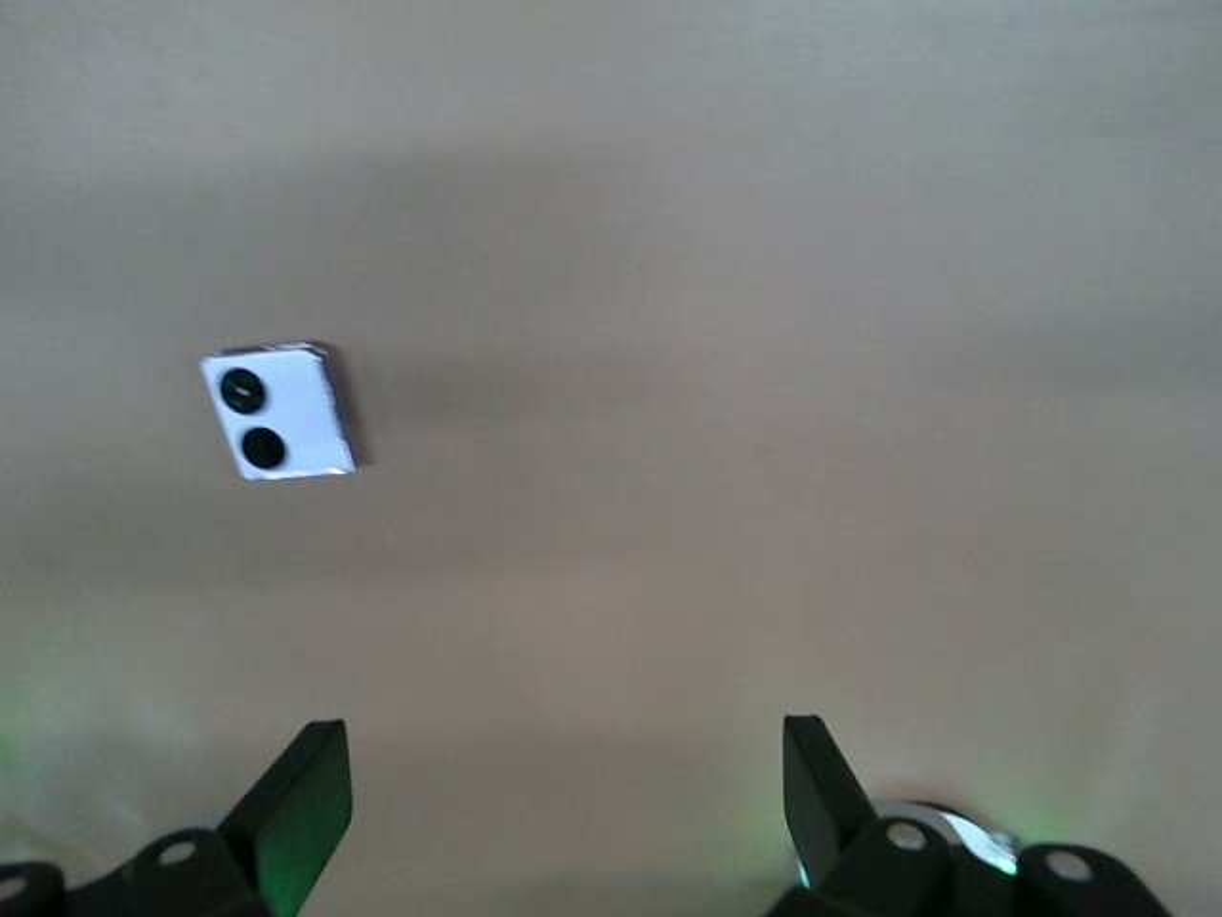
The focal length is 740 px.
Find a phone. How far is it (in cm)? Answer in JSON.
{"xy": [279, 413], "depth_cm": 45.2}
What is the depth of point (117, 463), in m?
0.49
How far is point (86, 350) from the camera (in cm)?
45.7
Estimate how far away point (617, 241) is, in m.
0.41
